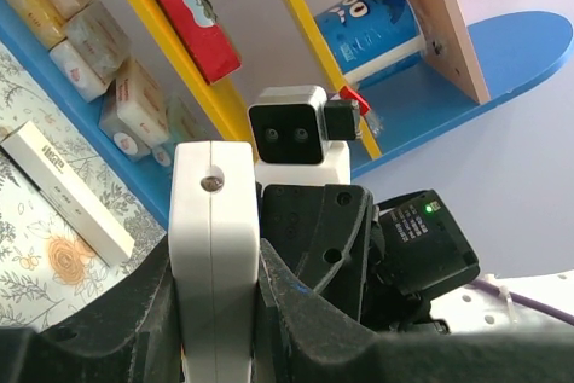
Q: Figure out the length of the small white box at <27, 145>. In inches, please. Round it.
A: The real-world length of the small white box at <27, 145> comes to approximately 6 inches.
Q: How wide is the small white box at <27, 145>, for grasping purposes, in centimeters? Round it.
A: A grasp on the small white box at <27, 145> requires a jaw opening of about 3 centimeters.
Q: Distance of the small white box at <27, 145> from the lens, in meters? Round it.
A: Relative to the camera, the small white box at <27, 145> sits at a depth of 0.39 meters.
